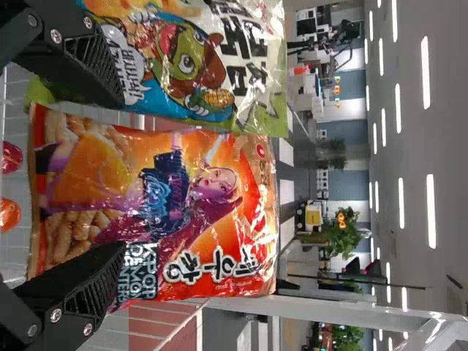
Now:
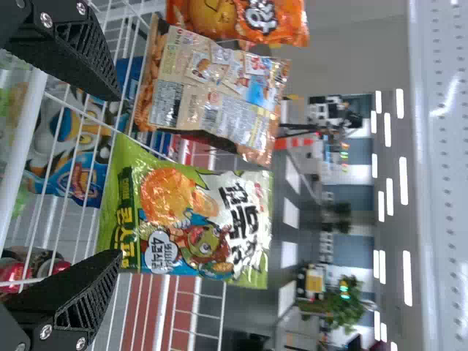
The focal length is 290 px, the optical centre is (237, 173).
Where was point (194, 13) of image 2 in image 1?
out of view
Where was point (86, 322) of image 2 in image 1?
on the gripper
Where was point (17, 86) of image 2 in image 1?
out of view
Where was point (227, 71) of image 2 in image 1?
out of view
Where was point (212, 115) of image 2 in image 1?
out of view
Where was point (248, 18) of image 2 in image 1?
out of view
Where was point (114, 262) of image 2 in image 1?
on the gripper
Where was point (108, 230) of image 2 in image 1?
hidden
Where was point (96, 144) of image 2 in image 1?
out of view
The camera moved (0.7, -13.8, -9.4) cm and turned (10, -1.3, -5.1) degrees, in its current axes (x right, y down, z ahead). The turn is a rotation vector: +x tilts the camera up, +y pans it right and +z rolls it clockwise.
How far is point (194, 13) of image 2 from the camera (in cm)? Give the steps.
In image 1: out of view, so can't triangulate
Depth ~ 42.7 cm
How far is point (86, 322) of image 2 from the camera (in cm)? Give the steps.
In image 1: it moves with the camera, so can't triangulate
Depth ~ 10.7 cm
